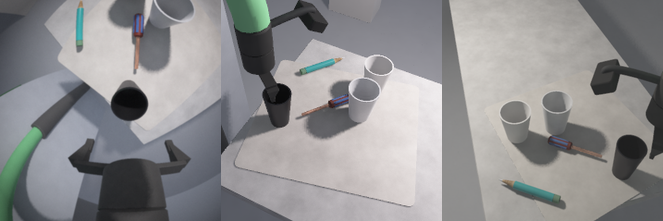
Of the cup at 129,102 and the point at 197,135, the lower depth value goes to the cup at 129,102.
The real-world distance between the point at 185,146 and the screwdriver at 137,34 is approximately 160.8 cm.
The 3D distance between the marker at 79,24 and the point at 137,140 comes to 125.3 cm.
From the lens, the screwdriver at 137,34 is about 18.1 cm away.
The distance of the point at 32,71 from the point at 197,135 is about 229.4 cm.
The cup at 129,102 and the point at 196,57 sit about 23.2 cm from each other.
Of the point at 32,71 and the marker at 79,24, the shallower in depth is the marker at 79,24.
